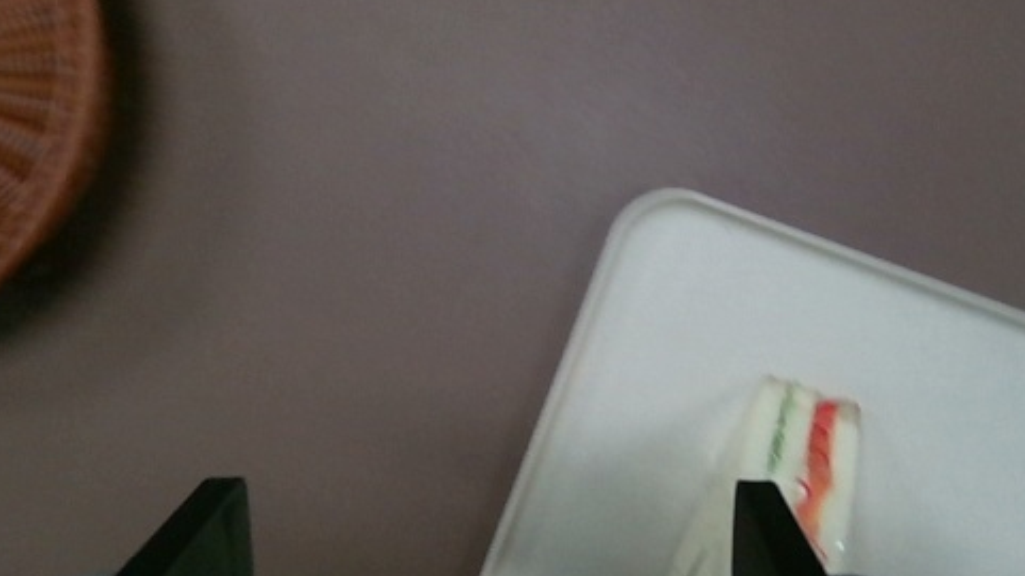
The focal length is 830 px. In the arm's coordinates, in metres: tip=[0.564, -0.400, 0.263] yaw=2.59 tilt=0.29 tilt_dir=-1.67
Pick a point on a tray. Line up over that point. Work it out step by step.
Tray: pixel (1021, 432)
Going straight down, the gripper lands at: (598, 376)
Error right in the image ≈ 0.202 m
Error up in the image ≈ -0.026 m
Image right, in the arm's axes = (cos(yaw), sin(yaw)) = (cos(2.59), sin(2.59)) = (-0.852, 0.524)
Image up, in the arm's axes = (-sin(yaw), cos(yaw)) = (-0.524, -0.852)
Move = error right × image right + error up × image up = 0.202 × (-0.852, 0.524) + (-0.026) × (-0.524, -0.852) = (-0.158, 0.128) m
Goal = tip + move = (0.564, -0.400) + (-0.158, 0.128) = (0.406, -0.272) m
Distance to move = √((-0.158)² + 0.128²) = 0.203 m
Lined up before moving (within 0.02 m)? 0.203 ≥ 0.02, so no
